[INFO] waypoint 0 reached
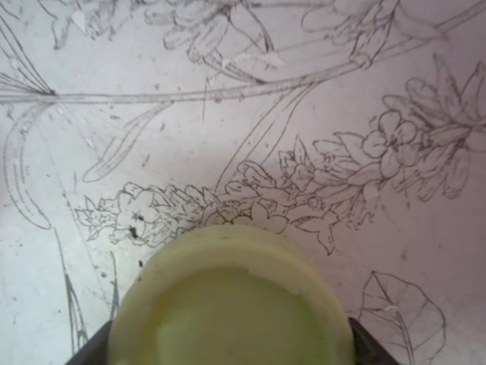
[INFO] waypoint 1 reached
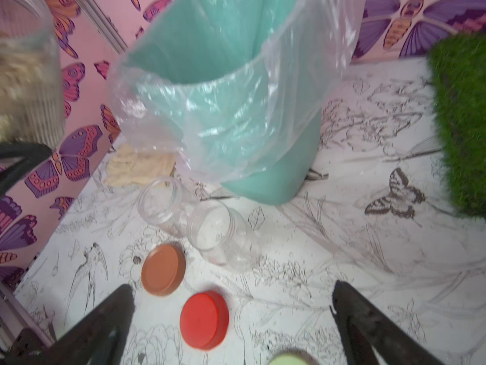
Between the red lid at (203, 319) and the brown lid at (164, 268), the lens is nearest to the red lid.
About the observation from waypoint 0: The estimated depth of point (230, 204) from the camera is 10.4 centimeters.
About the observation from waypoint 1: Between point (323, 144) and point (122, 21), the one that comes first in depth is point (323, 144).
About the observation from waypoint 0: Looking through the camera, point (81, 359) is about 7.2 centimeters away.
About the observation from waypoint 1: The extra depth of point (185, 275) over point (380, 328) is 29.5 centimeters.
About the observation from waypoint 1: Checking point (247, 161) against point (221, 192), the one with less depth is point (247, 161).
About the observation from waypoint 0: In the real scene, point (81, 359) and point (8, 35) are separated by 11.2 centimeters, point to point.
